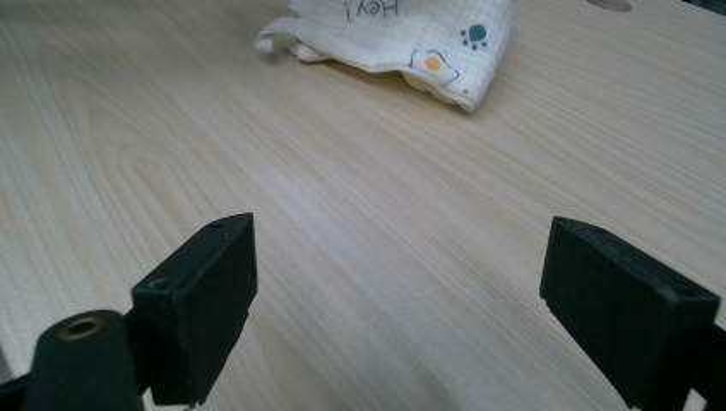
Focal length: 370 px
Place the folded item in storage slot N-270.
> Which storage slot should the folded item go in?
It should go in storage slot N-270.
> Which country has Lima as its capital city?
Lima is the capital of Peru.
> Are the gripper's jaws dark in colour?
Yes, they are black.
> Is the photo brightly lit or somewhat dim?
The photo is somewhat dim, with soft, muted lighting.
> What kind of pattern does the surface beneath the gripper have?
It has a light wood-grain pattern with fine streaks.
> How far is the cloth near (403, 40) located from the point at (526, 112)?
9.0 cm or so.
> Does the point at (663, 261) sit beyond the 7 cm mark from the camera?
yes
